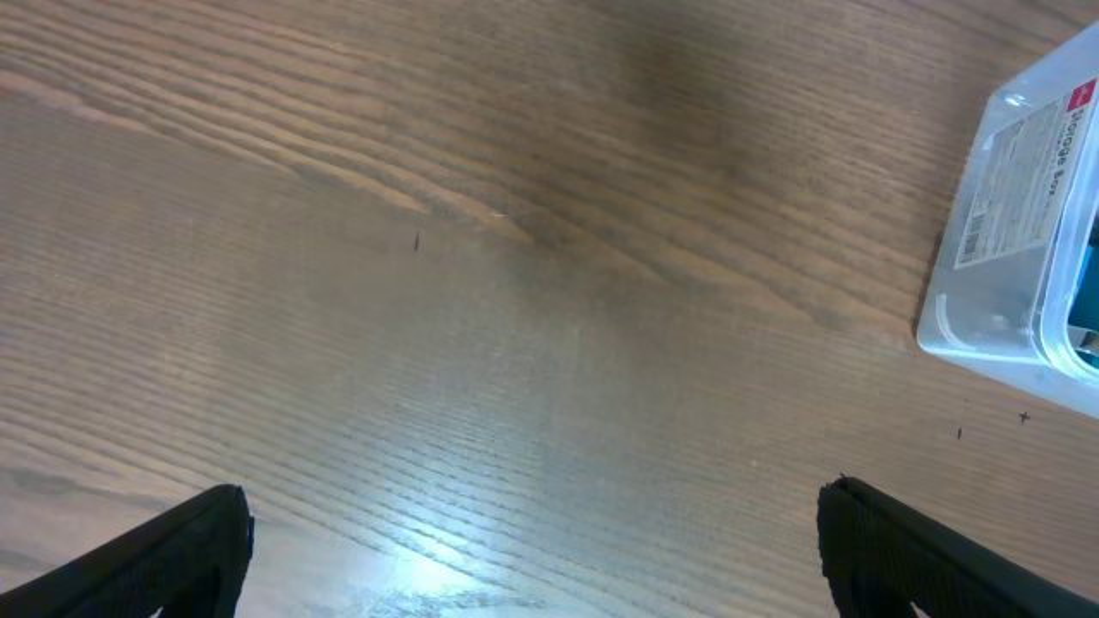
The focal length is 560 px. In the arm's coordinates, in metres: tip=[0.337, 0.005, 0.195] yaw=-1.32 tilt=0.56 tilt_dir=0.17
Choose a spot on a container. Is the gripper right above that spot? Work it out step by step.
Container: pixel (1008, 277)
Spot straight below the gripper: (532, 414)
Offset right in the picture ~ 0.208 m
Offset up in the picture ~ 0.066 m
Picture right, in the arm's axes = (cos(yaw), sin(yaw)) = (cos(-1.32), sin(-1.32)) = (0.248, -0.969)
Picture up, in the arm's axes = (-sin(yaw), cos(yaw)) = (0.969, 0.248)
Move = offset right * picture right + offset up * picture up = 0.208 * (0.248, -0.969) + 0.066 * (0.969, 0.248) = (0.116, -0.185) m
New position = tip + move = (0.337, 0.005) + (0.116, -0.185) = (0.453, -0.180) m
Length of the move = sqrt(0.116**2 + (-0.185)**2) = 0.218 m
Lined up (within 0.02 m)? 0.218 >= 0.02, so no
